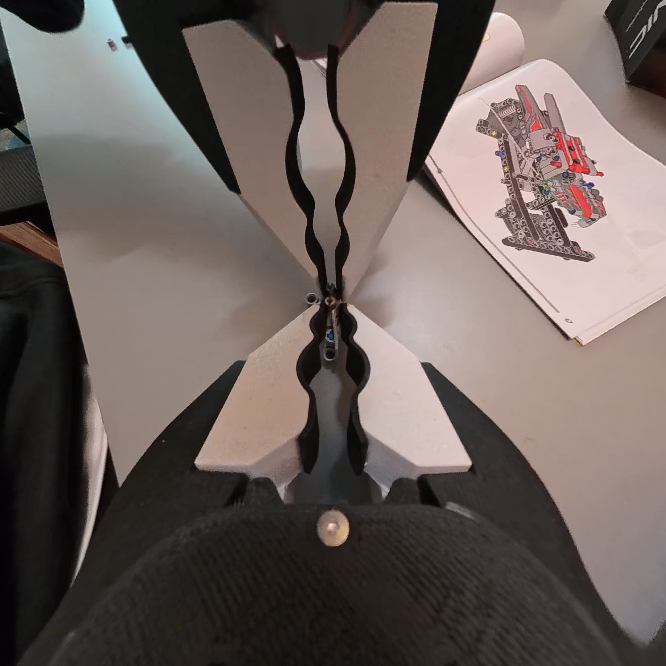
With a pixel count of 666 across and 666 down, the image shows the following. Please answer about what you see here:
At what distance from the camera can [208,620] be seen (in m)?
0.040

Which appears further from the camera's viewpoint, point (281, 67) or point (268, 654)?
point (281, 67)

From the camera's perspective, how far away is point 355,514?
0.052 meters

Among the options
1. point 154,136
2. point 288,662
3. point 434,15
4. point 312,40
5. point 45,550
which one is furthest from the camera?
point 154,136

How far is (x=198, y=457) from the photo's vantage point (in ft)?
0.214

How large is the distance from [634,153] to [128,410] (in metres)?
0.354

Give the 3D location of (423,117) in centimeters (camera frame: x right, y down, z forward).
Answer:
(2.7, -6.4, 8.3)

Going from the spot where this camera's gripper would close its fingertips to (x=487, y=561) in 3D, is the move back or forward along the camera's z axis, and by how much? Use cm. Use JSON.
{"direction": "back", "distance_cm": 10.7}

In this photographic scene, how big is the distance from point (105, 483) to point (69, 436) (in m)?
0.048

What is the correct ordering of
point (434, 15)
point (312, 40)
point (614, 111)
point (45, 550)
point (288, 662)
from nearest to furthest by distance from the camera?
point (288, 662) → point (434, 15) → point (312, 40) → point (45, 550) → point (614, 111)

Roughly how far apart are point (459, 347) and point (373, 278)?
6.4cm

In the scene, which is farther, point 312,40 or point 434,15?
point 312,40

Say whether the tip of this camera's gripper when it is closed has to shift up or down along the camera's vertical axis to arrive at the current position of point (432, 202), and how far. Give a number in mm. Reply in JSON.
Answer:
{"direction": "up", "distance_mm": 73}

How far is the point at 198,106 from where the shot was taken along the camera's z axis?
0.269ft

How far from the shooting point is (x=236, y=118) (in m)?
0.084

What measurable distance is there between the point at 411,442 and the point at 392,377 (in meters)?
0.023

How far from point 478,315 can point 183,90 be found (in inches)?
6.25

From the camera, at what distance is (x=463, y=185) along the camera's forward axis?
184 millimetres

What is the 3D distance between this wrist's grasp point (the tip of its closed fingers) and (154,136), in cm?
23.7

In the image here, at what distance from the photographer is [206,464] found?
6.4 cm

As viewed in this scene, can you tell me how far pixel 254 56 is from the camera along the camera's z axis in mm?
74

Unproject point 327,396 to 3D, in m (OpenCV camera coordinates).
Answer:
(-0.003, 0.034, 0.151)

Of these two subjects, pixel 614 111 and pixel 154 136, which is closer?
pixel 614 111

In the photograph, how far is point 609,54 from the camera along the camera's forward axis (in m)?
0.217

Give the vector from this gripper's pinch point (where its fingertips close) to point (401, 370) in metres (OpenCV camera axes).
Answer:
(0.022, 0.027, -0.062)

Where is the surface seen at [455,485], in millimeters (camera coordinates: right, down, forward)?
(26, 33, 60)

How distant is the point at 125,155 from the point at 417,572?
329 mm
